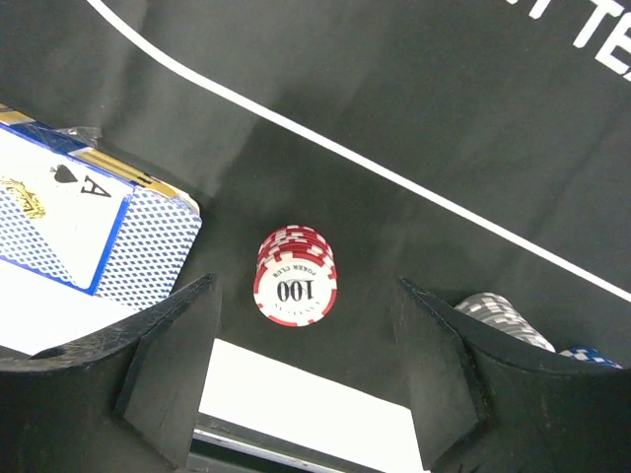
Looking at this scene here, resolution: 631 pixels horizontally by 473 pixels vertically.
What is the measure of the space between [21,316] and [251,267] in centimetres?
13.8

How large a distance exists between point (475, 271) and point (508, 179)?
0.178 feet

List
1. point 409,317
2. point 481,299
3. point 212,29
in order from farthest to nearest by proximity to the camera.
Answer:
point 481,299 → point 212,29 → point 409,317

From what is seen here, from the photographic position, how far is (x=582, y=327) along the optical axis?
0.240 meters

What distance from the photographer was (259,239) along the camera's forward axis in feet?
0.688

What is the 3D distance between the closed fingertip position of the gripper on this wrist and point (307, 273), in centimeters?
3.5

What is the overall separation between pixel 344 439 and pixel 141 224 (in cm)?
19.7

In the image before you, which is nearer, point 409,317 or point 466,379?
point 466,379

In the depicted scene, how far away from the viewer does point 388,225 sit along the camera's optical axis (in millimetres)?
210

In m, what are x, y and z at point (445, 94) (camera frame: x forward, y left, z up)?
(0.187, -0.064, 0.068)

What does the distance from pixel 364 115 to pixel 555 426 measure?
0.521ft

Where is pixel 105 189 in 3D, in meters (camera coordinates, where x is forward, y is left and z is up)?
(0.175, 0.095, 0.021)

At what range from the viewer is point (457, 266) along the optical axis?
0.221 metres

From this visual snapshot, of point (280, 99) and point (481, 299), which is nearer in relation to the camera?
point (280, 99)

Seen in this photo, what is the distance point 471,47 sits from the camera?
18.0 cm

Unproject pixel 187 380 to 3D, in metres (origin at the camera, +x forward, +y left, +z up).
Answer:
(0.111, 0.036, -0.042)

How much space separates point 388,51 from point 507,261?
13.3 centimetres

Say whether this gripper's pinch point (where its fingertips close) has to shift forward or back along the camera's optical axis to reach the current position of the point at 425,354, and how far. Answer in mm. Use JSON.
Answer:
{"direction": "back", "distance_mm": 43}

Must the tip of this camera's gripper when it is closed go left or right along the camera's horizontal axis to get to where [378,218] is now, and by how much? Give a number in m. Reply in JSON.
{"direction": "right", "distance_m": 0.038}

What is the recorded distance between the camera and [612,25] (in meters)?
0.180

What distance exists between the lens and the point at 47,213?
6.98 inches

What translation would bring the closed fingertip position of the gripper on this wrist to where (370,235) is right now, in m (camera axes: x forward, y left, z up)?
(0.062, -0.034, 0.019)

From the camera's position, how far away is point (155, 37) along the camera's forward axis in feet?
0.567

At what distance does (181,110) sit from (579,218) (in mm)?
218

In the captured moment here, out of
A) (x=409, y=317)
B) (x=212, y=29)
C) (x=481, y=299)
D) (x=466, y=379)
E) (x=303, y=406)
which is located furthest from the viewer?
(x=303, y=406)

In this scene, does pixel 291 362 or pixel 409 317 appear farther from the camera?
pixel 291 362

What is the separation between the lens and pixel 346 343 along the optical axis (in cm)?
23.6
